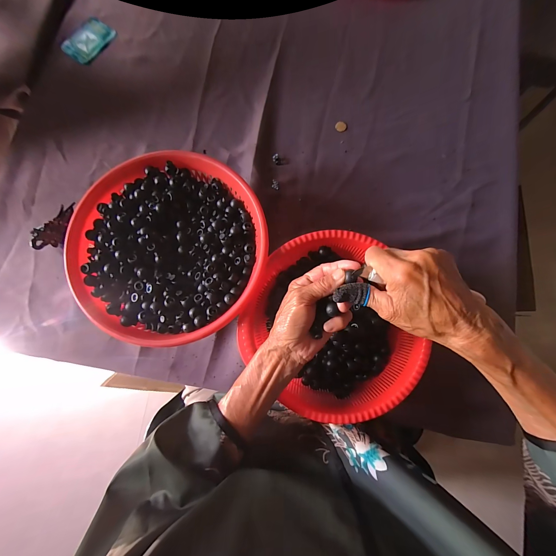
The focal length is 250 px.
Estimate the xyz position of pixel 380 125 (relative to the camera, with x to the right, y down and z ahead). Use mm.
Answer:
(189, -281, 460)

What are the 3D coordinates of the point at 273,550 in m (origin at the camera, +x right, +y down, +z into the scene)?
(-0.003, 0.195, 0.179)

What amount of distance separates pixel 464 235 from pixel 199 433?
0.494 metres

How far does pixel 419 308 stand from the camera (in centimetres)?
21.6

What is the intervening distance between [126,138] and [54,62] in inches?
8.35

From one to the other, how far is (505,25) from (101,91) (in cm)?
79.6

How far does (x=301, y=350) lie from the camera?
0.877 feet

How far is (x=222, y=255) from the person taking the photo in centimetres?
35.4

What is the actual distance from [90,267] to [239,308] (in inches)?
7.99

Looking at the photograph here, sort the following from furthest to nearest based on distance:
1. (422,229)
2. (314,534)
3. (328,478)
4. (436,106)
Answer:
(436,106) > (422,229) > (328,478) > (314,534)

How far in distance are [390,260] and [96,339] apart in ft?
1.454

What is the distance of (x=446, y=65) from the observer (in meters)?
0.488

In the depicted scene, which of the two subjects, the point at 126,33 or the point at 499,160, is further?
the point at 126,33

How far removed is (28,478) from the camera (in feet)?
3.890

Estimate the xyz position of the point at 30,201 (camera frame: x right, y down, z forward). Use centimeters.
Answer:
(-42.6, -13.2, 43.1)

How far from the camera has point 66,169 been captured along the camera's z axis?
0.443m

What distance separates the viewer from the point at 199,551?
181 millimetres

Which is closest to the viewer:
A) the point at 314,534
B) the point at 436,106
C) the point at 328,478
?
the point at 314,534

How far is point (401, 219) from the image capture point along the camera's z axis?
43.1cm

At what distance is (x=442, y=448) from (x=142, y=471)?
849mm

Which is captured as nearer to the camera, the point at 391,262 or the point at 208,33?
the point at 391,262

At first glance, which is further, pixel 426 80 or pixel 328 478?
pixel 426 80

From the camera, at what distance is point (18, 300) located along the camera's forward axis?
1.335 ft
